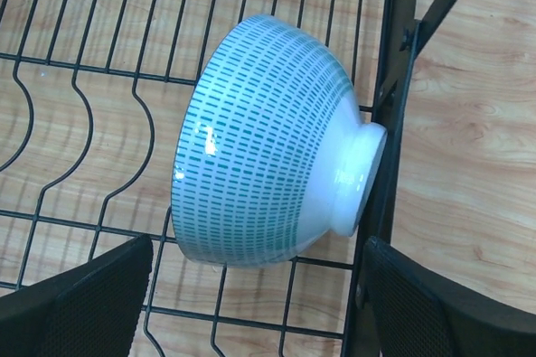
> Along the gripper's pointing direction, how far is the fingertip plane from the blue-patterned bowl near (x=275, y=168), in inches?
0.3 in.
> Are you pointing at the blue-patterned bowl near (x=275, y=168) closely enough that the miss is under 2 in? (yes/no)
Yes.
